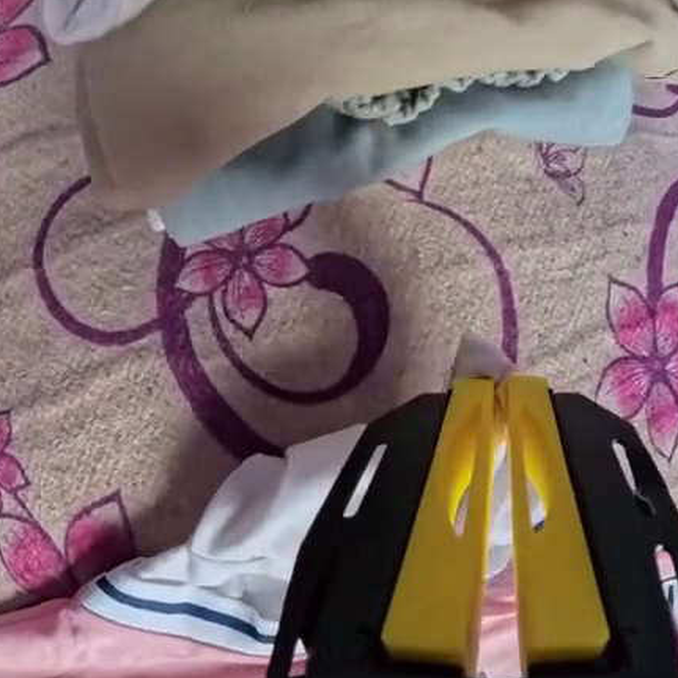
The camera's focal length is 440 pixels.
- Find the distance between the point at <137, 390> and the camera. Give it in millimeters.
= 231
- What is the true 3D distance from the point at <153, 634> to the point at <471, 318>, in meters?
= 0.259
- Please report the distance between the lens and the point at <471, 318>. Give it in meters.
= 0.252
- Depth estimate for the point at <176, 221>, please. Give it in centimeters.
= 18.7
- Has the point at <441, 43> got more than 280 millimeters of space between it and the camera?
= No.
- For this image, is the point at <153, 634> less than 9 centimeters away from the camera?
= No.
